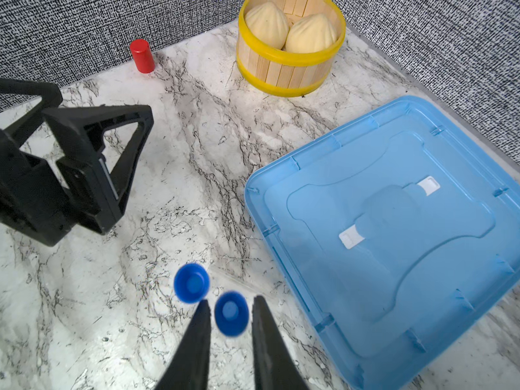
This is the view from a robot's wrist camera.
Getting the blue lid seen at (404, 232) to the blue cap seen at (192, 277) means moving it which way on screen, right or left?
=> left
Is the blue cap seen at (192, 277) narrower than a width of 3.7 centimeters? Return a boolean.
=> true
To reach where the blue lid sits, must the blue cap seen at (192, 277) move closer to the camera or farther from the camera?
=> farther
